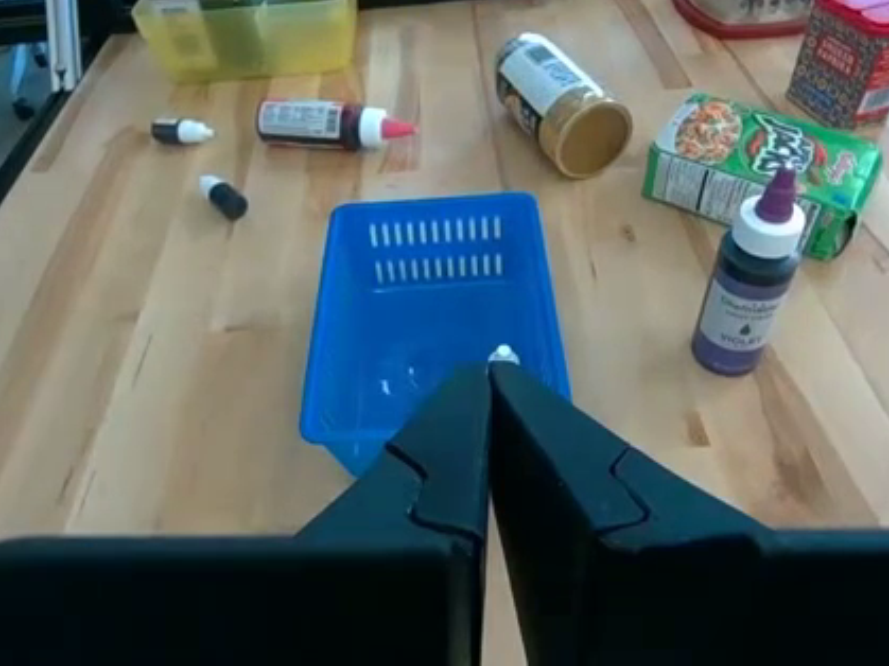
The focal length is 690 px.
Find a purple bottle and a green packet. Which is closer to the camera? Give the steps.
Purple bottle: at (760, 249), depth ~ 29.7 cm
Green packet: at (726, 143), depth ~ 42.4 cm
Comparison: 29.7 < 42.4
Closer: purple bottle
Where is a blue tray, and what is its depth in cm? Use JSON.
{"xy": [433, 276], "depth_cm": 41.0}
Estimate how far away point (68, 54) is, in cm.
63.9
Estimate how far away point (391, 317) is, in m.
0.400
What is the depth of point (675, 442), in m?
0.330
